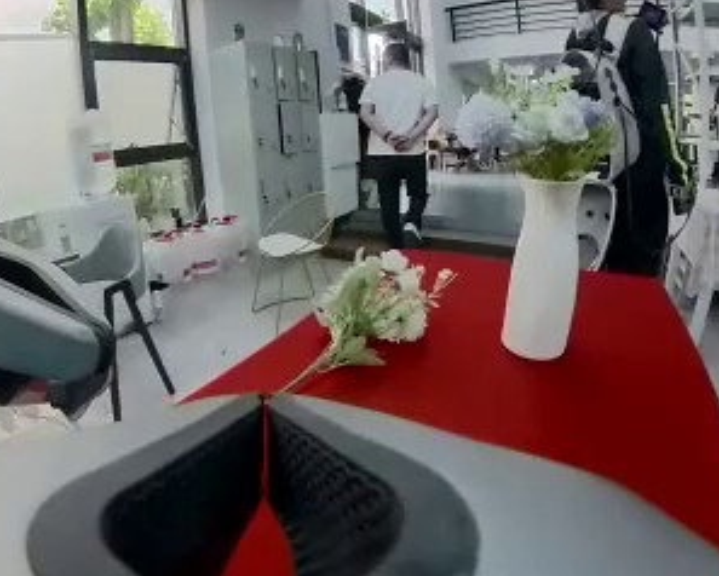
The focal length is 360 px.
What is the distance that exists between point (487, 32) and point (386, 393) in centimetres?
879.1

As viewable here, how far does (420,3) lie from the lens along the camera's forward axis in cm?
615.0

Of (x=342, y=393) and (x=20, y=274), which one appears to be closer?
(x=20, y=274)

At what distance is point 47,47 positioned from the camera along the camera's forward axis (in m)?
1.537

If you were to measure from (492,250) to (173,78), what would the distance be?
2985mm

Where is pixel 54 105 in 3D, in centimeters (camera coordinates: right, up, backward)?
(-203.6, 120.0, -171.9)

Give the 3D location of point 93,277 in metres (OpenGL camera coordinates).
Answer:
(-1.158, 0.011, -1.345)

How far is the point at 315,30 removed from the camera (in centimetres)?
345.0

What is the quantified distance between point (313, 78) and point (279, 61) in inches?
18.63

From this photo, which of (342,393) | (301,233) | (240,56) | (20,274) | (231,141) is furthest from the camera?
(301,233)

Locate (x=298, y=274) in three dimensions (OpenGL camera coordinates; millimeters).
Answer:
(-471, 99, -2870)

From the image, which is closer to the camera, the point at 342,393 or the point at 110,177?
the point at 342,393

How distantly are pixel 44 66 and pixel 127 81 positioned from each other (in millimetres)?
645

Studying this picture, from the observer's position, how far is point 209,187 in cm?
288.7

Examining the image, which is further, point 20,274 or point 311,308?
point 311,308

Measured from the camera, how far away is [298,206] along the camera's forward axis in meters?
3.068

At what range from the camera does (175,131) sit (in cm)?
261.6

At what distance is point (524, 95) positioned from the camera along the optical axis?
0.380 m

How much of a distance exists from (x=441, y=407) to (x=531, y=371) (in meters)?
0.143

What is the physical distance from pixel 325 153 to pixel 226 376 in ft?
10.116

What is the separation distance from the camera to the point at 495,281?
29.75 inches

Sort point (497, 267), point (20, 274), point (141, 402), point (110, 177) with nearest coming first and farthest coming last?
point (20, 274) → point (497, 267) → point (141, 402) → point (110, 177)

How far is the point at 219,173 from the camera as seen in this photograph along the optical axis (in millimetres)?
2732
